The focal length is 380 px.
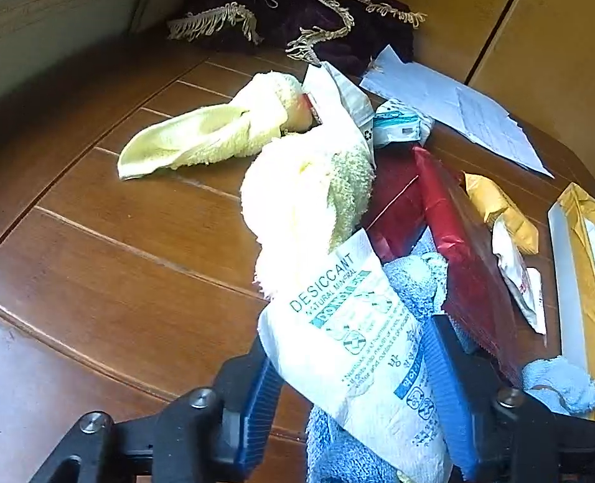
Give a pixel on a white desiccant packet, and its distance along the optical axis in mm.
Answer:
(356, 334), 111 mm

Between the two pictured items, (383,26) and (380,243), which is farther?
(383,26)

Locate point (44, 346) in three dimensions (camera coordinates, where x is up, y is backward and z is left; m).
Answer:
(-0.044, -0.132, 0.108)

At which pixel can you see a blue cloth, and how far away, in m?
(349, 465), 0.105 m

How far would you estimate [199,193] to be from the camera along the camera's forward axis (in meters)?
0.221

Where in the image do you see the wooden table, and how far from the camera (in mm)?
(94, 285), 159 mm

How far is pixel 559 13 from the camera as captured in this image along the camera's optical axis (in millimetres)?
493

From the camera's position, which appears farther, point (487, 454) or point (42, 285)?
point (42, 285)

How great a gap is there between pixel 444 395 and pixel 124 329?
127 millimetres

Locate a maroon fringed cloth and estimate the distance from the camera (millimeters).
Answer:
(300, 4), 431 millimeters

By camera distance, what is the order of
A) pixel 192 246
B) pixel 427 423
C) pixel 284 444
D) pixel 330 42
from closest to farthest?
pixel 427 423
pixel 284 444
pixel 192 246
pixel 330 42

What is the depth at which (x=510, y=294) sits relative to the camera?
0.726ft

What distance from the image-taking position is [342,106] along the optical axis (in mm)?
215

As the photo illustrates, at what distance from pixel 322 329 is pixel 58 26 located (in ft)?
1.055

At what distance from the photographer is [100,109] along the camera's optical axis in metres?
0.251

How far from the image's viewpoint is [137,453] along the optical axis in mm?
69

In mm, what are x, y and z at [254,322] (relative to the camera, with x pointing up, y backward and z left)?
(-37, -173, 20)

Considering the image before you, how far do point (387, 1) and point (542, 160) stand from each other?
36.1 centimetres

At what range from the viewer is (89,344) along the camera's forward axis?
0.458 ft

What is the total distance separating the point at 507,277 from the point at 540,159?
408 millimetres

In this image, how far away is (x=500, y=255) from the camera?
21.4 cm
